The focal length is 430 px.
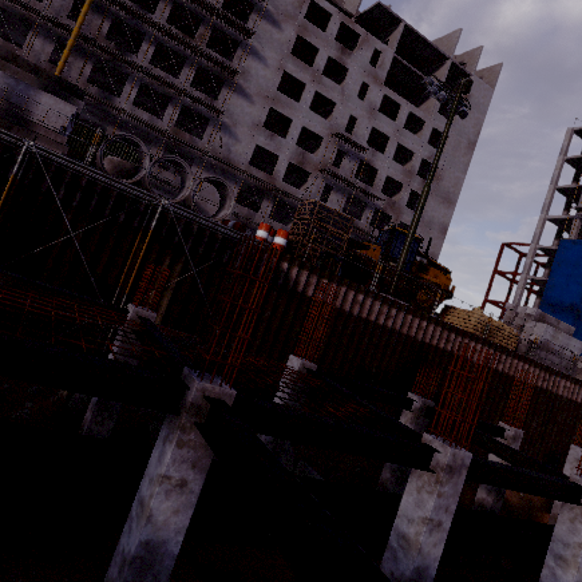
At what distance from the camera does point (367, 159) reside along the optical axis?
47.4m

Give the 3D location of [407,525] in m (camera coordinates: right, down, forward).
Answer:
(2.01, 4.13, 8.50)

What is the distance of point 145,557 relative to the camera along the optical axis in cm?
565

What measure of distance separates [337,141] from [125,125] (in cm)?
2211

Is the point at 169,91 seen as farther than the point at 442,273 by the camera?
Yes

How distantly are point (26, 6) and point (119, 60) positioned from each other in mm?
7581

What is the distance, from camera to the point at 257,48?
1536 inches

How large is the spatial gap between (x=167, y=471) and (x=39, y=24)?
3813 centimetres

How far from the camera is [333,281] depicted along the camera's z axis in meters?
18.2

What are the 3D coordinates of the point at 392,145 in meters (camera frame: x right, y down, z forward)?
(11.28, -16.73, 48.86)

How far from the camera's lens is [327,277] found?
17.9 meters

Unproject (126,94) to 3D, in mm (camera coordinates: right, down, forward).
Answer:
(-14136, -16939, 33767)

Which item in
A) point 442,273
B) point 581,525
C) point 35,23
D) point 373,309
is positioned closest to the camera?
point 581,525

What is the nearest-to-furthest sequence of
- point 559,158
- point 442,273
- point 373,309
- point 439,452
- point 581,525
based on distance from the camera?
point 439,452, point 581,525, point 373,309, point 442,273, point 559,158

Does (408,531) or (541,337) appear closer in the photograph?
(408,531)

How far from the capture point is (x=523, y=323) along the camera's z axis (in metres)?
27.9

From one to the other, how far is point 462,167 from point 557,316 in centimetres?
1971

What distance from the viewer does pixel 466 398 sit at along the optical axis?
8351 millimetres

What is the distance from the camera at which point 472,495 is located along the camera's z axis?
65.2ft

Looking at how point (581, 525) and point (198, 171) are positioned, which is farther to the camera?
point (198, 171)

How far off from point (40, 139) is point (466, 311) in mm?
24007

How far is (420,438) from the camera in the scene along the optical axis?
8.96 m

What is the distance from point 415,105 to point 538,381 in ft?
131
